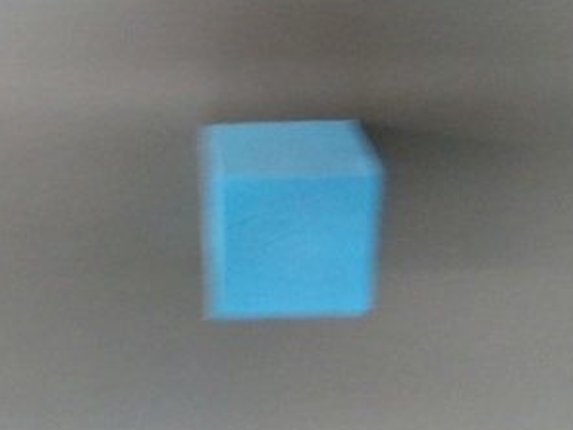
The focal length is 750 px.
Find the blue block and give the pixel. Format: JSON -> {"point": [290, 218]}
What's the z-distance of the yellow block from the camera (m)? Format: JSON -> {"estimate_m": null}
